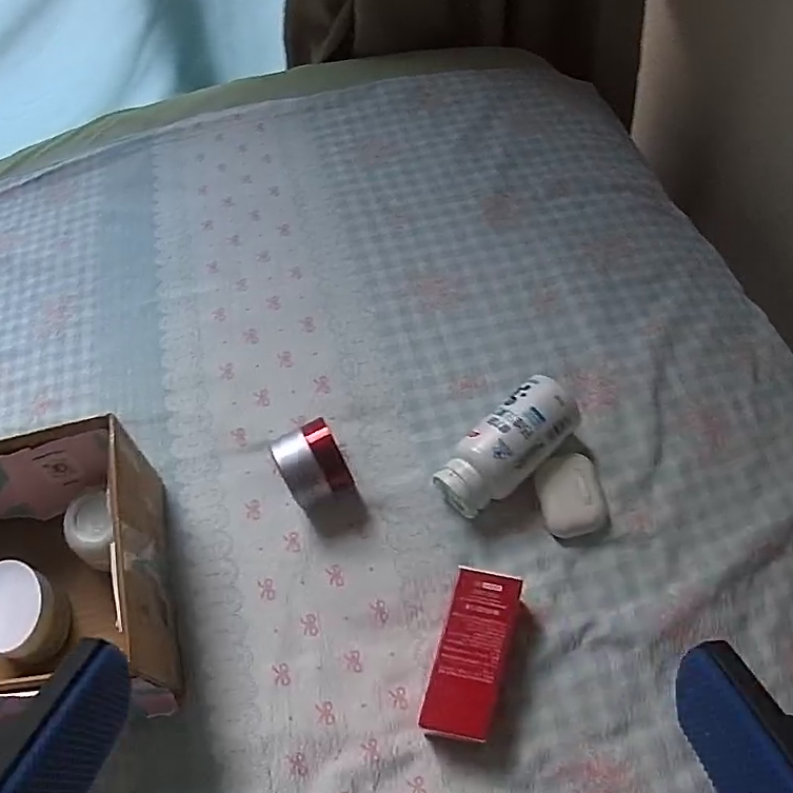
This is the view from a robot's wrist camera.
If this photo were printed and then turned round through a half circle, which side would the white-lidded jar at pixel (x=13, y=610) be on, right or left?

Right.

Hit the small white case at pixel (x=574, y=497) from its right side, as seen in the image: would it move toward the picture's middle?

Yes.

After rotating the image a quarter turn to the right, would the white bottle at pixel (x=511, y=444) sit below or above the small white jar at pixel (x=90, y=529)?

Below.

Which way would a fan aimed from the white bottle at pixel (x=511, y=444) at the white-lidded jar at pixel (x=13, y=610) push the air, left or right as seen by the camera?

Left.

